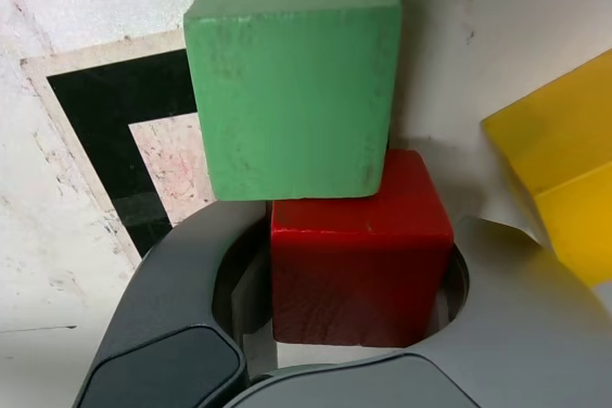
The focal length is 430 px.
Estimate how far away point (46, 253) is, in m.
0.17
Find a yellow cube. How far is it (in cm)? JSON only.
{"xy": [552, 136], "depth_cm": 10.5}
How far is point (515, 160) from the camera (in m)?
0.11
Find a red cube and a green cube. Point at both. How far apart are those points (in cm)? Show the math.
Red cube: at (359, 263), depth ≈ 9.2 cm
Green cube: at (292, 68), depth ≈ 7.8 cm
Gap in the image plane ≈ 4.0 cm
Depth gap = 9.2 - 7.8 = 1.4 cm
Straight-line distance = √(gap in the image plane² + depth gap²) = √(4.0² + 1.4²) = 4.2 cm
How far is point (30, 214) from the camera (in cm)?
15.9
